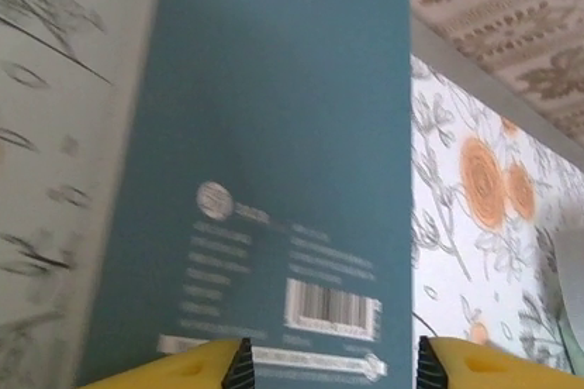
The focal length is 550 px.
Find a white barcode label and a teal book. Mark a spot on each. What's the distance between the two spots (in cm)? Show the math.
White barcode label: pixel (314, 309), depth: about 12.2 cm
Teal book: pixel (261, 227), depth: about 11.7 cm
Offset in the image plane: about 2.2 cm
Depth offset = 12.2 - 11.7 = 0.5 cm
Total distance = sqrt(offset in the image plane^2 + depth offset^2) = sqrt(2.2^2 + 0.5^2) = 2.3 cm
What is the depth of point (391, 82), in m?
0.17
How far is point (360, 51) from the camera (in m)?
0.16
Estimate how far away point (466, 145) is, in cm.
23.0
